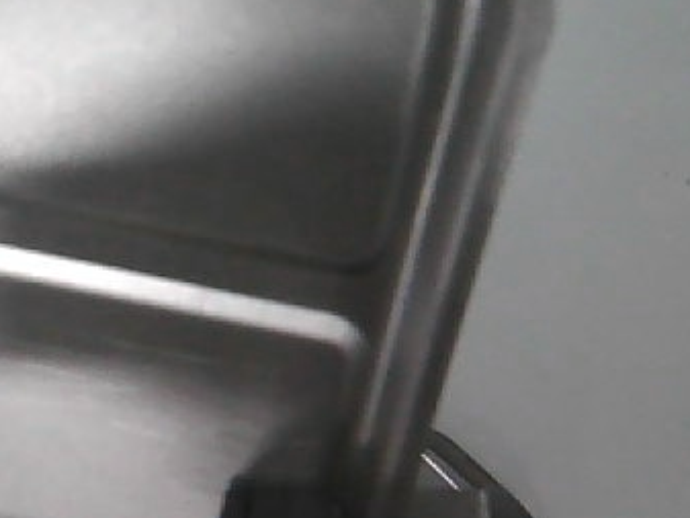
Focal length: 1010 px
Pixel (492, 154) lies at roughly 10.5 cm from the camera.
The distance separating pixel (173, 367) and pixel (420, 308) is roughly 3.1 cm.
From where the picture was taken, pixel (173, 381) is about 11.9 cm away.
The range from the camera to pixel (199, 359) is 11.8 cm.
